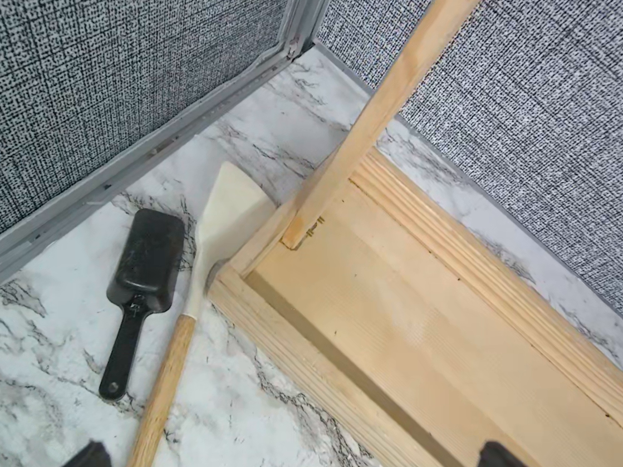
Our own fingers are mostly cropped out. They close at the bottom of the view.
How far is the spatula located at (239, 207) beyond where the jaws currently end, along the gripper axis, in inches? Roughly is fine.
Approximately 11 inches.
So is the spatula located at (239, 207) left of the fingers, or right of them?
Left.
